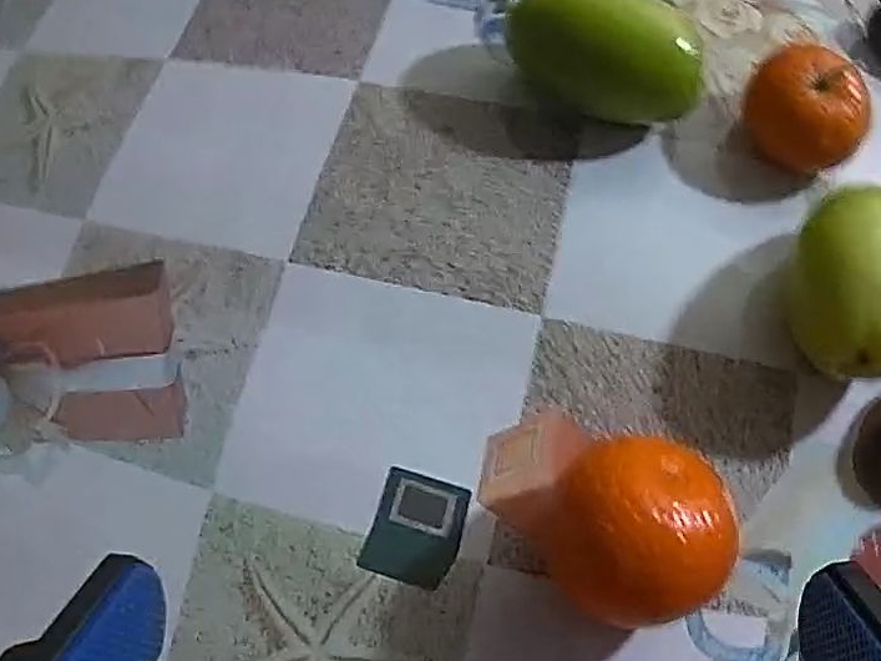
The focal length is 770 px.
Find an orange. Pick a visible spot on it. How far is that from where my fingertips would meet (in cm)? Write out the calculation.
Where the fingertips would meet: pixel (473, 536), depth ≈ 13.1 cm
Orange: pixel (646, 525), depth ≈ 13.6 cm
Forward = object depth - fingertip depth = 13.6 - 13.1 = 0.5 cm
Right of the fingertips ≈ 3.2 cm
Down from the fingertips ≈ 0.0 cm
Total distance = √(forward² + right² + down²) = √(0.5² + 3.2² + 0.0²) = 3.2 cm
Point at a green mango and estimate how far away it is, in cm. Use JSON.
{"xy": [611, 53], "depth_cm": 18.4}
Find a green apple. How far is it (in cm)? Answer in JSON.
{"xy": [860, 272], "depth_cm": 15.4}
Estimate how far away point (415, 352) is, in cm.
18.4
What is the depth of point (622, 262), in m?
0.194
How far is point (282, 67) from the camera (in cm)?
21.8
